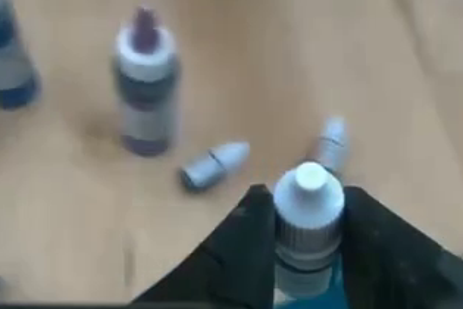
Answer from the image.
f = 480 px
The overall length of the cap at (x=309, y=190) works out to 0.9 in.
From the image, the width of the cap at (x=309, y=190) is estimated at 0.5 in.
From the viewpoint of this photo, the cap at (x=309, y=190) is 3.6 in away.
